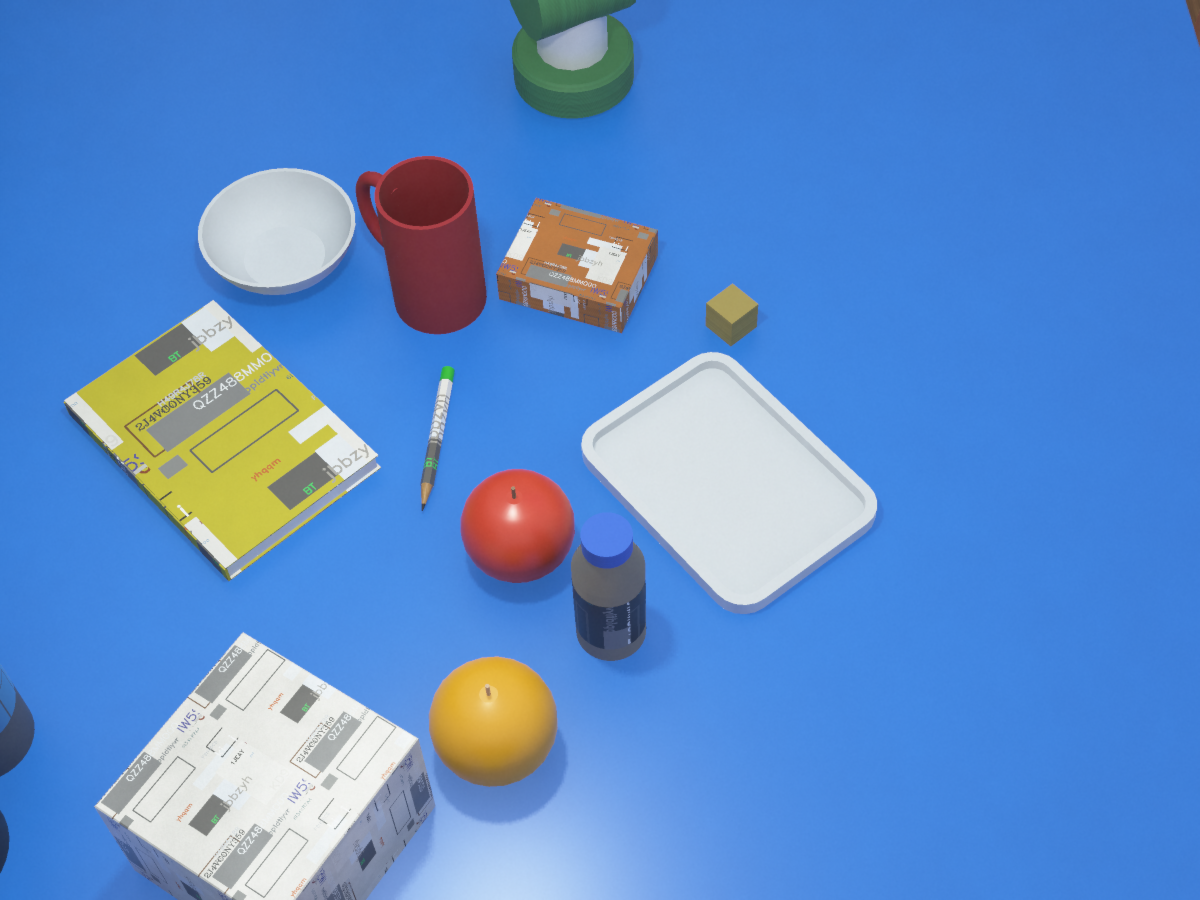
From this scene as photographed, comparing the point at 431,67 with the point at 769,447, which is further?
the point at 431,67

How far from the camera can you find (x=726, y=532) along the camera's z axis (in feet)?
3.84

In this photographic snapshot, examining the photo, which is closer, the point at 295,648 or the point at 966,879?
the point at 966,879

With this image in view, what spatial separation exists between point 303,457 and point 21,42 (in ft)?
1.62

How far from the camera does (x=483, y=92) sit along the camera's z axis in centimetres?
140.5

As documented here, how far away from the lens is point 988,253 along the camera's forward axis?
4.264 ft

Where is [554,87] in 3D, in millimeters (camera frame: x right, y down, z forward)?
(-34, -270, 1360)

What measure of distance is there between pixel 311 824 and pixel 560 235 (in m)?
0.48

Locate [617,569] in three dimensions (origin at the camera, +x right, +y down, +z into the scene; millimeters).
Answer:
(10, 69, 1049)

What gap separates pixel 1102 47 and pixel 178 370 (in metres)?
0.74

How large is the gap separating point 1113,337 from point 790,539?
282 millimetres

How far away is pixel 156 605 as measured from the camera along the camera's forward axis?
1.16 metres

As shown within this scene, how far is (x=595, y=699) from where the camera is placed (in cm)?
110.9

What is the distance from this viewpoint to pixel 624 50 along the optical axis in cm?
137.7

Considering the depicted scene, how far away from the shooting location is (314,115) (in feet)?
4.58

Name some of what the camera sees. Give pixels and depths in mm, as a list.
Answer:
- box (578, 265): 1266 mm
- bowl (277, 230): 1326 mm

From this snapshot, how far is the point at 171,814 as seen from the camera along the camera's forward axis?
0.97 metres
